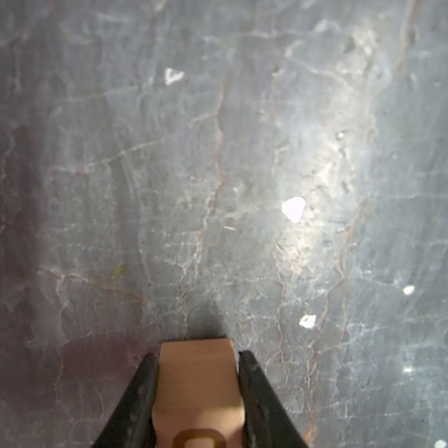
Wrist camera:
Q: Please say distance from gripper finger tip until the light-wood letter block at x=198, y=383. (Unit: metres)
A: 0.011m
